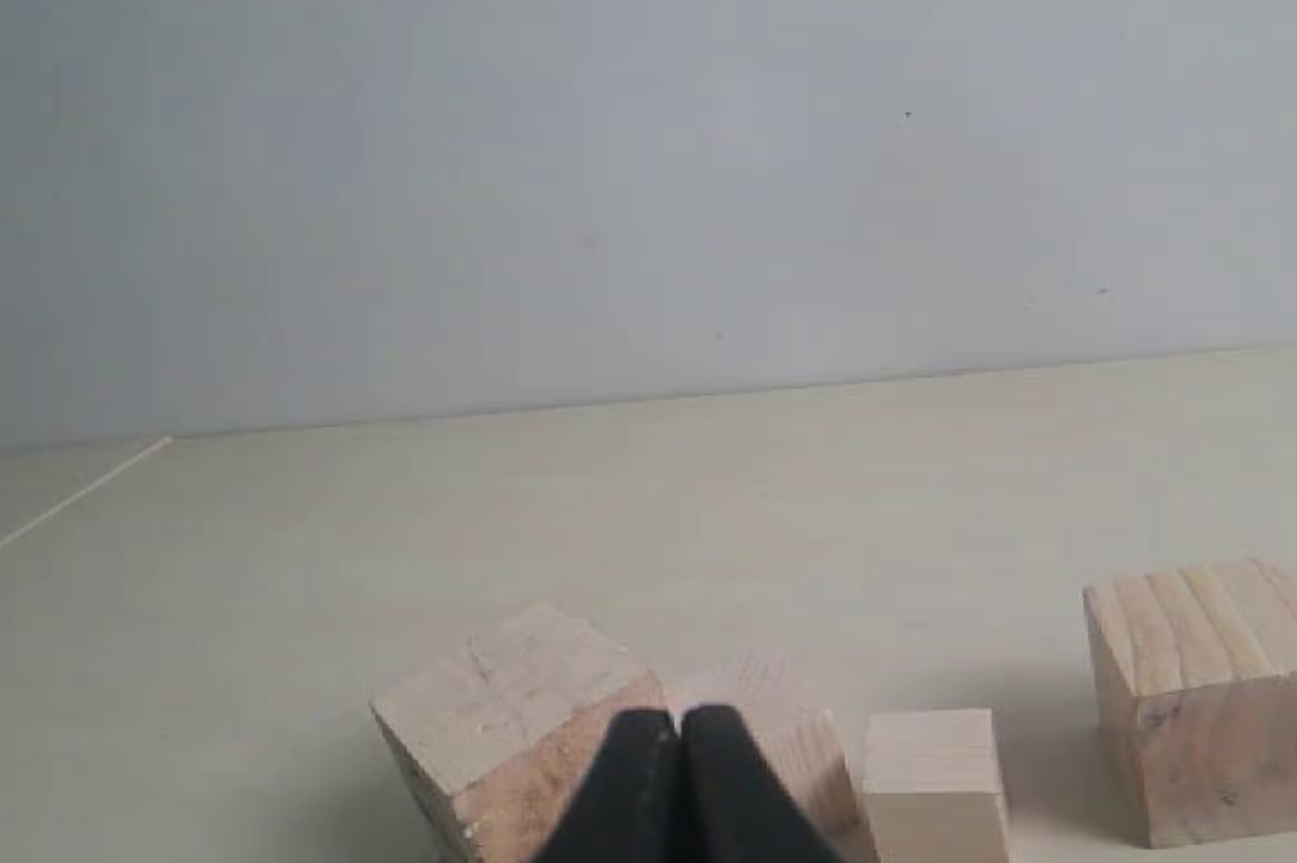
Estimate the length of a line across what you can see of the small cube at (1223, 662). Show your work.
True size ≈ 8.5 cm
Opposite edges: (1209, 564), (1248, 835)
Size in pixels = √((1248 - 1209)² + (835 - 564)²) = 274 px
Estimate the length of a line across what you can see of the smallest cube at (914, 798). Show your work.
True size ≈ 4.2 cm
Opposite edges: (864, 801), (1003, 795)
Size in pixels = √((1003 - 864)² + (801 - 795)²) = 139 px
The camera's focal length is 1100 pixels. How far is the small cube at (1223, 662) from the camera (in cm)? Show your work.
Distance from the camera = focal length · true size / size in pixels = 1100 · 8.5 / 274 = 34.1 cm
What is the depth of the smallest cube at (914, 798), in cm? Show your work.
Distance from the camera = focal length · true size / size in pixels = 1100 · 4.2 / 139 = 33.2 cm
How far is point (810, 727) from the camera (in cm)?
36.9
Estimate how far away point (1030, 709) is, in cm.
41.9
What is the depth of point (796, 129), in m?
0.64
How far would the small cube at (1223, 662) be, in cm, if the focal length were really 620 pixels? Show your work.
Distance from the camera = focal length · true size / size in pixels = 620 · 8.5 / 274 = 19.2 cm
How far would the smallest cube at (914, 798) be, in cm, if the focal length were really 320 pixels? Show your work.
Distance from the camera = focal length · true size / size in pixels = 320 · 4.2 / 139 = 9.7 cm
